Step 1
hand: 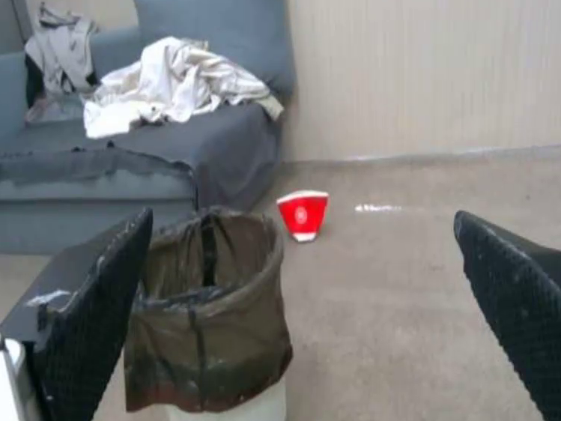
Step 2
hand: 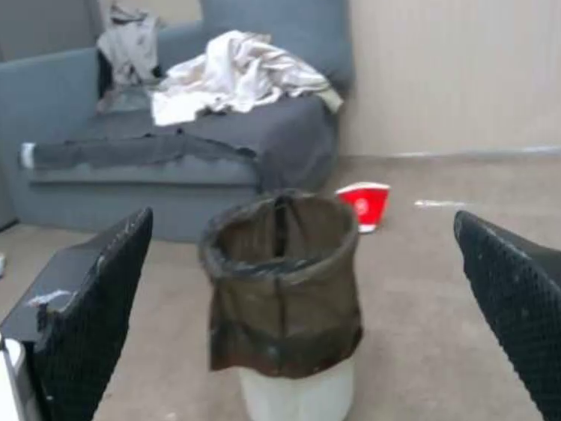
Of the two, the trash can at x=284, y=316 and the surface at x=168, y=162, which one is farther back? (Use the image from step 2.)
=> surface at x=168, y=162
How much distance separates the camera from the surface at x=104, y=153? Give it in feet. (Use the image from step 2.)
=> 4.2
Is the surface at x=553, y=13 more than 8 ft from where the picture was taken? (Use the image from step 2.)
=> no
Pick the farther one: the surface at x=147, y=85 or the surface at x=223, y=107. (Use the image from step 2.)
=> surface at x=147, y=85
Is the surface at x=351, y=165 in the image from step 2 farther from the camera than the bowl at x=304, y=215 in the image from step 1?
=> yes
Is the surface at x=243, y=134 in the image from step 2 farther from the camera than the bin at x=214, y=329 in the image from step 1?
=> yes
